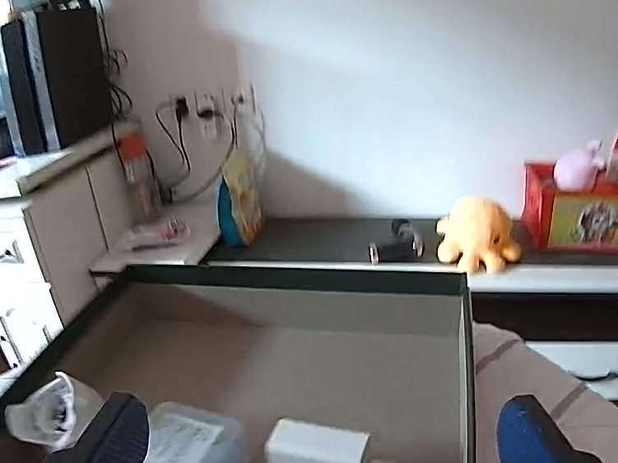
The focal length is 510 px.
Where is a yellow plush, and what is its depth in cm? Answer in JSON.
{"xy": [477, 232], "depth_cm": 107.3}
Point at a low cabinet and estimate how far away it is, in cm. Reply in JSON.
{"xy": [577, 281], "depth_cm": 101.5}
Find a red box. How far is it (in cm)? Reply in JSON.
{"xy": [592, 206], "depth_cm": 107.2}
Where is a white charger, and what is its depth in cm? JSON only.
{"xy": [320, 456], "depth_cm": 23.8}
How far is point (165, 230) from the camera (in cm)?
130.1
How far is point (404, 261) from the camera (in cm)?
113.2
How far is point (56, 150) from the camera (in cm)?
112.9
